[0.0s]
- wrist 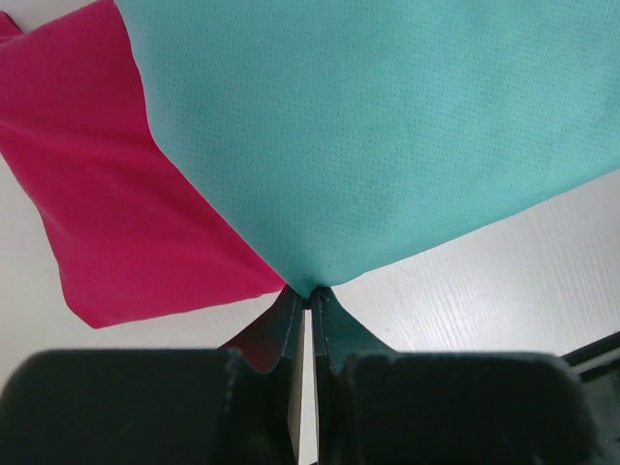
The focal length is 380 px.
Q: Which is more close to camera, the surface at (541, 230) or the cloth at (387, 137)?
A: The cloth at (387, 137)
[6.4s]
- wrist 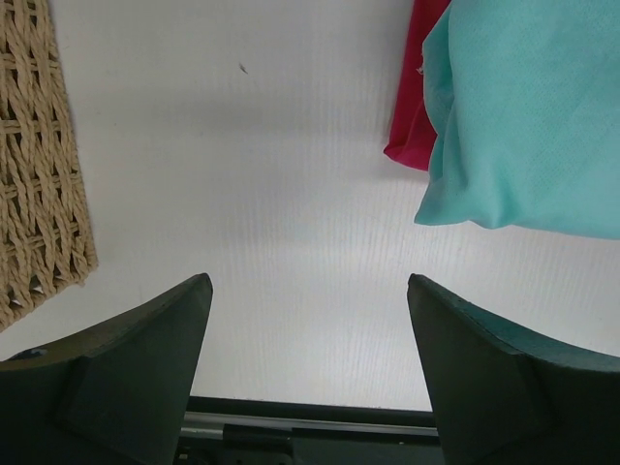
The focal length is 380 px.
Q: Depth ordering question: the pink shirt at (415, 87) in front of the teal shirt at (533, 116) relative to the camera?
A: Nope
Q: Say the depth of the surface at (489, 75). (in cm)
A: 14.7 cm
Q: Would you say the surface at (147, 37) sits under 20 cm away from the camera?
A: Nope
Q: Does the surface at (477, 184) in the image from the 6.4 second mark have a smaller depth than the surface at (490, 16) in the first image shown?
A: Nope
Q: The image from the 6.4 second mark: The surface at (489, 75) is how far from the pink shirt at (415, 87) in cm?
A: 8.7 cm
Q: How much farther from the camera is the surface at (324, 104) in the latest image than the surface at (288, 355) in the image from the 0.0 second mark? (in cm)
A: 17.2 cm
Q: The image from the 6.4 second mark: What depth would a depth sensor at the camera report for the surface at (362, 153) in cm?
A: 25.5 cm
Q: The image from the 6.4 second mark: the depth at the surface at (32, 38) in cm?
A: 22.1 cm
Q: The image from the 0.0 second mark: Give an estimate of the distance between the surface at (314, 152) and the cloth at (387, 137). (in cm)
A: 2.6 cm
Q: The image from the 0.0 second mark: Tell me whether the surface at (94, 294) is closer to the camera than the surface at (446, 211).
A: Nope
